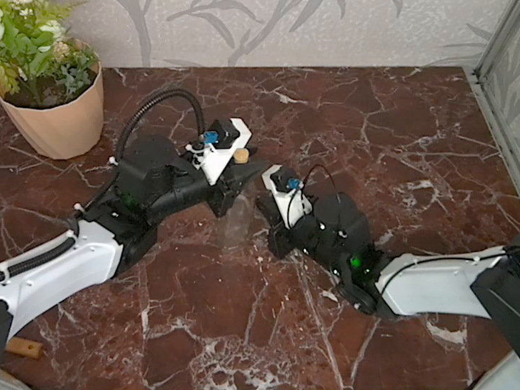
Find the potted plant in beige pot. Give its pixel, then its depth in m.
(47, 81), 0.985 m
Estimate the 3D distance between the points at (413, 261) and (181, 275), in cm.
41.6
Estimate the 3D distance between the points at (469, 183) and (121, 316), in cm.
71.1
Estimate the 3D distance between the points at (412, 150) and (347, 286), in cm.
48.2
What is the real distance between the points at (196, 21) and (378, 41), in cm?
42.6
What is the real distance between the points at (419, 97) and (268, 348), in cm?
66.2
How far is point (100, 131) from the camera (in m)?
1.115
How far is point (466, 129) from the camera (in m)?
1.129
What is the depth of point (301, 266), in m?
0.931
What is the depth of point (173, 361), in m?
0.831
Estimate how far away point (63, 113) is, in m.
0.930
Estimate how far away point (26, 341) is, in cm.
82.9
